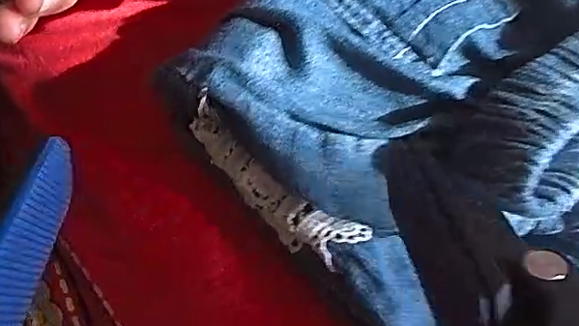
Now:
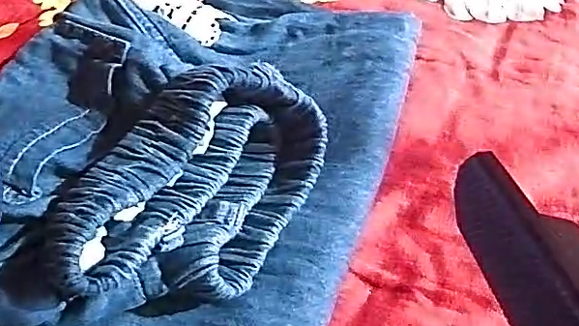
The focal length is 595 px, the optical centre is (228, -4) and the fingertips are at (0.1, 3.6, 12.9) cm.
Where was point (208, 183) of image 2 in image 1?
out of view
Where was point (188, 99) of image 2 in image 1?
out of view
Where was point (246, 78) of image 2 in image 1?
out of view
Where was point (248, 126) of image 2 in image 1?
out of view
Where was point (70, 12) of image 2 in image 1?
out of view
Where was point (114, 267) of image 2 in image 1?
[558, 191]
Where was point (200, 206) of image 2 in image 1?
out of view
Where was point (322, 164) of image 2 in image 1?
out of view
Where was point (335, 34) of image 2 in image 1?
out of view
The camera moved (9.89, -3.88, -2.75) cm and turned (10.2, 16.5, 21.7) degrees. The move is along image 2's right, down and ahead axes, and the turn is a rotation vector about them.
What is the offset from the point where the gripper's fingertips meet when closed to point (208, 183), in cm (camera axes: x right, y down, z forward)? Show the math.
Same point in image 1: out of view, so can't triangulate
Depth by eye: about 20.3 cm
Right of the camera: about -0.7 cm
Down from the camera: about 6.6 cm
Offset = (right, down, depth) - fingertips = (-0.7, 6.6, 20.3) - (0.1, 3.6, 12.9) = (-0.8, 3.0, 7.4) cm
Would the fingertips close on that exact spot? no
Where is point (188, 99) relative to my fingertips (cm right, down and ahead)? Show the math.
Same point in image 1: out of view, so can't triangulate
Depth by eye: about 20.8 cm
Right of the camera = (x - centre x) * depth / focal length = (188 - 228) * 20.8 / 595 = -1.4 cm
Down from the camera = (y - centre y) * depth / focal length = (99 - (-4)) * 20.8 / 595 = 3.6 cm
Offset = (right, down, depth) - fingertips = (-1.4, 3.6, 20.8) - (0.1, 3.6, 12.9) = (-1.5, 0.0, 7.9) cm
Would the fingertips close on that exact spot? no
